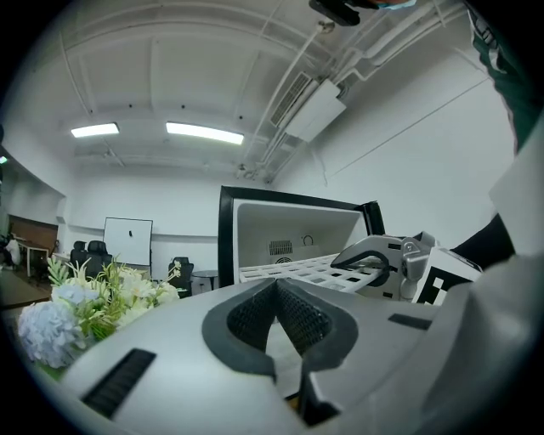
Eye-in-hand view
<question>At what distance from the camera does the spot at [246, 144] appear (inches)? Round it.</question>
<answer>The depth is 100 inches.</answer>
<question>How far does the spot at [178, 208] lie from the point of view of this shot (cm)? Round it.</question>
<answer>Roughly 247 centimetres from the viewpoint.</answer>
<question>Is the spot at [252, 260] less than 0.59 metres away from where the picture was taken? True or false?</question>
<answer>True</answer>
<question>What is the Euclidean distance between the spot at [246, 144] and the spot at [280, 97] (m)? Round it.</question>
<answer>1.19 metres or so.</answer>
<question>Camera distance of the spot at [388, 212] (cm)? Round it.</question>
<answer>Roughly 118 centimetres.</answer>
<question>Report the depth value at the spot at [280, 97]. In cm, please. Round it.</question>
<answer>I'd estimate 168 centimetres.</answer>
